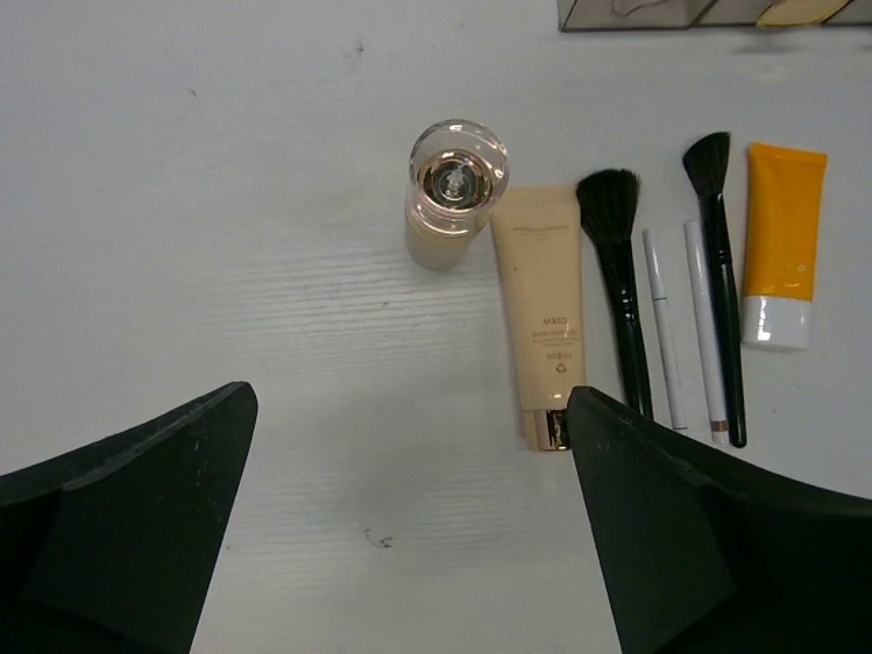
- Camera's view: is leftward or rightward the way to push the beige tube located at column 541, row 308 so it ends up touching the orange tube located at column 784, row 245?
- Rightward
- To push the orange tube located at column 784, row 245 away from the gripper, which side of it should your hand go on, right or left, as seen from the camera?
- Left
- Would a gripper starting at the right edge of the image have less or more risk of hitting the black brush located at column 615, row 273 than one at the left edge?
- More
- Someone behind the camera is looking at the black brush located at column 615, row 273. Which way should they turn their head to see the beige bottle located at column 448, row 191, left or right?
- Left
